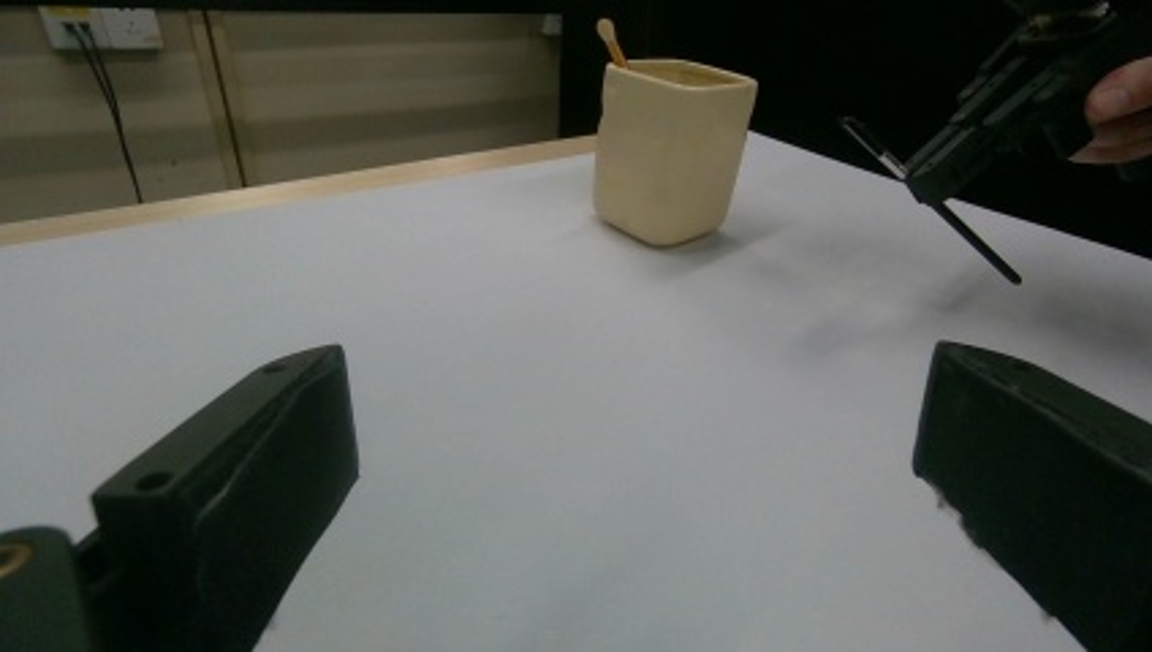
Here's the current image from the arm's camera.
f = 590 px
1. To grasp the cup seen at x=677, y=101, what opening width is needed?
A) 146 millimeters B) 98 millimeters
B
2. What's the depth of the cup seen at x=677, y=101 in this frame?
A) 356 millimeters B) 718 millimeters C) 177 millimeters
A
